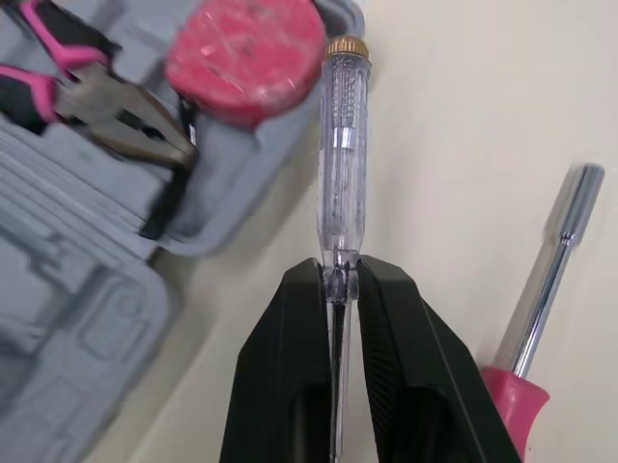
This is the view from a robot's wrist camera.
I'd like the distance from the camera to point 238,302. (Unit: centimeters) Approximately 14.3 cm.
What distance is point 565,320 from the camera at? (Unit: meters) Approximately 0.143 m.
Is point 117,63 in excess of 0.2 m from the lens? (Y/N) N.
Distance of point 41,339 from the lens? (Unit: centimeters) Approximately 13.5 cm.
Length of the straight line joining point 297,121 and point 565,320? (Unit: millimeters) Approximately 127 mm.
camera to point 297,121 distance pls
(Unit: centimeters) Approximately 13.9 cm.
